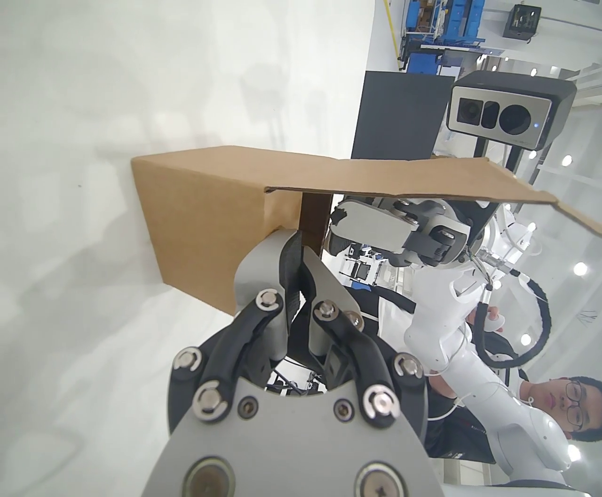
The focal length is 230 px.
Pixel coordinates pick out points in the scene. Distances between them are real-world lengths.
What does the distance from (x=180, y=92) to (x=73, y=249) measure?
0.330 ft

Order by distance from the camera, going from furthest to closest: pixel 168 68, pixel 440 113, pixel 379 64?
pixel 379 64
pixel 440 113
pixel 168 68

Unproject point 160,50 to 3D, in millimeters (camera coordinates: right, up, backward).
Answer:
(-68, 103, -107)

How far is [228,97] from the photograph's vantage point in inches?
6.17

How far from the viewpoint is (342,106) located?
1.239 feet

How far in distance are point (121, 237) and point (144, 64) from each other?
8.7 centimetres

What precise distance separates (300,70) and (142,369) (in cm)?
30.5

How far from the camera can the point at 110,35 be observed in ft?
0.281

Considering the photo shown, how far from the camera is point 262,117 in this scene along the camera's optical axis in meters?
0.197

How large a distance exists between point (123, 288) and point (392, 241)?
15.7 centimetres

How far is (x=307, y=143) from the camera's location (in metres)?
0.295

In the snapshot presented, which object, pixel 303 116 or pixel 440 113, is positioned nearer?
pixel 303 116

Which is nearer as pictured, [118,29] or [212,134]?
[118,29]

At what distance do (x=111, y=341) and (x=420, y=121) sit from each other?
1.126 meters

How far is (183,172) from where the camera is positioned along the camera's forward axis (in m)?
0.105

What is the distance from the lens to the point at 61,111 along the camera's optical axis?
8.0cm

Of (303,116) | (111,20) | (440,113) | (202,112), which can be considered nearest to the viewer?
(111,20)

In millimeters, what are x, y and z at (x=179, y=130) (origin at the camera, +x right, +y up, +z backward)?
(-68, 72, -131)

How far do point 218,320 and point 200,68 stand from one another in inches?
8.00

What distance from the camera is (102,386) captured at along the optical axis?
0.126 m

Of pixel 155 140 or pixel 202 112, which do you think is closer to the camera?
pixel 155 140

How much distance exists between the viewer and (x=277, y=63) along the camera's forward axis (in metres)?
0.193

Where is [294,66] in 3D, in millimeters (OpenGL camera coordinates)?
(1, 184, -217)
